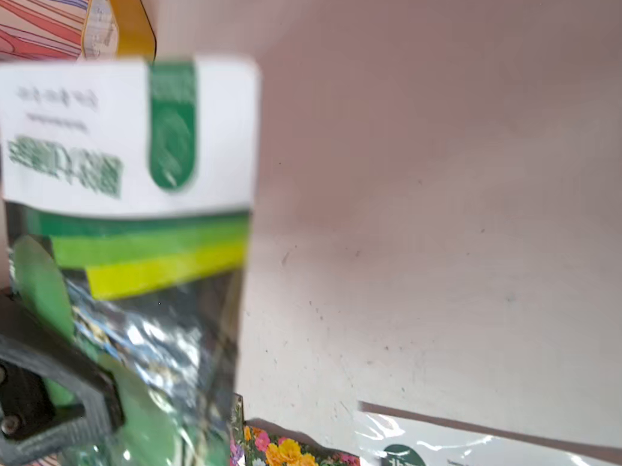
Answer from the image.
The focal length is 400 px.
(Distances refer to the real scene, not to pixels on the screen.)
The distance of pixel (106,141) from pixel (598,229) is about 16.4 centimetres.
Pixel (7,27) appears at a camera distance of 60.2 centimetres.
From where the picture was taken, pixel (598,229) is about 17.0 centimetres away.
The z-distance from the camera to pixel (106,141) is 9.5 centimetres.
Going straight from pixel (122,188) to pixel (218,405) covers 5.9 centimetres.
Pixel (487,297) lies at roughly 19.1 centimetres from the camera.
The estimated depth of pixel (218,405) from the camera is 10.0 centimetres.
